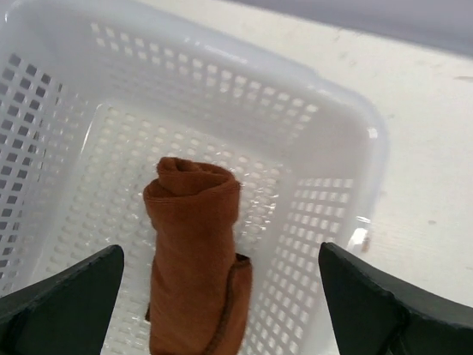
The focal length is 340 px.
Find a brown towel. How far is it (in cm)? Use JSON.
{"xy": [201, 281], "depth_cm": 23.2}
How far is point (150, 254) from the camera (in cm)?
30.3
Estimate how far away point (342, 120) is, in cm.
21.6
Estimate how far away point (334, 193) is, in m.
0.232
